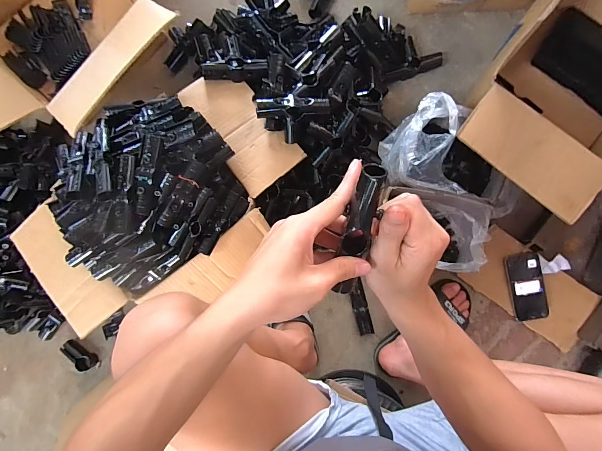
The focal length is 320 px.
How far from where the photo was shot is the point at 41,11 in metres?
0.740

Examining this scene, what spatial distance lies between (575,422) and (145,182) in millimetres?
693

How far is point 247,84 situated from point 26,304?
707 millimetres

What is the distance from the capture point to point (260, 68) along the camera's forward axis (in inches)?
25.71

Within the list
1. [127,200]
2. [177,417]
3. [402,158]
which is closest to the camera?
[177,417]

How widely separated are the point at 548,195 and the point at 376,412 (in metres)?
0.488

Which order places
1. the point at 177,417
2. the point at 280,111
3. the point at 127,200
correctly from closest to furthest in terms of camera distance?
the point at 177,417 < the point at 127,200 < the point at 280,111

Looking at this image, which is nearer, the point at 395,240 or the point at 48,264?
the point at 395,240

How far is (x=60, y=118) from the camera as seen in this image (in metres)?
0.623

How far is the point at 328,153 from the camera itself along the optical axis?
639 millimetres

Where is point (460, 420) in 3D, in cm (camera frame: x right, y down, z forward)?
(17.1, 21.1, 34.5)

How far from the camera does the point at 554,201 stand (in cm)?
59.8

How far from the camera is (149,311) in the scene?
33.6 cm

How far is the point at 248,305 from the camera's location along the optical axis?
0.249 metres

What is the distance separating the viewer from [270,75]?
614mm

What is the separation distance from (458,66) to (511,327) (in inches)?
23.93

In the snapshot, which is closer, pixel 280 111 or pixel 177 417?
pixel 177 417

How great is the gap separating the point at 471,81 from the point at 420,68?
121mm

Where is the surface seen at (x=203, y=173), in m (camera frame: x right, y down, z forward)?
(-0.172, -0.092, 0.567)

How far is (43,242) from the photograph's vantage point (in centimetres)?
61.1

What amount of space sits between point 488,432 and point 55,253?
733mm

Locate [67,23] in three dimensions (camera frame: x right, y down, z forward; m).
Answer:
(-0.543, -0.470, 0.754)

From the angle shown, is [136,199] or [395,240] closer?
[395,240]
